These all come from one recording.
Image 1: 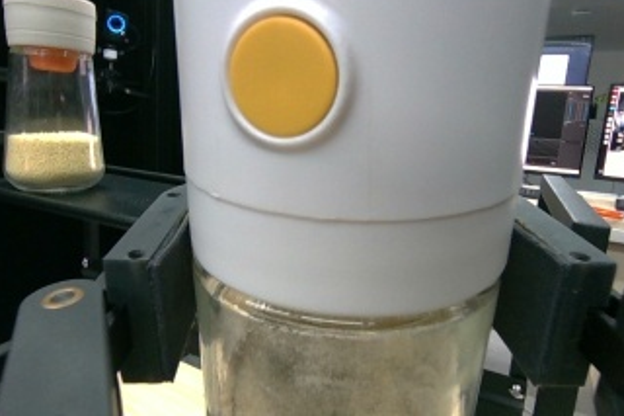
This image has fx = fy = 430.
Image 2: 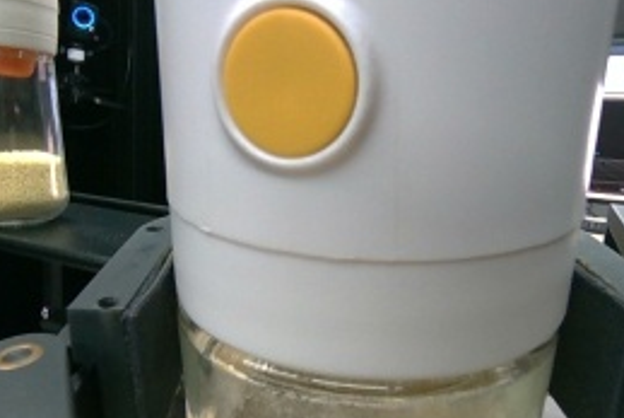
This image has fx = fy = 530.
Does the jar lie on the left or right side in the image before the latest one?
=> left
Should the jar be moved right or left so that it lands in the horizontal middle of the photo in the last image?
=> right
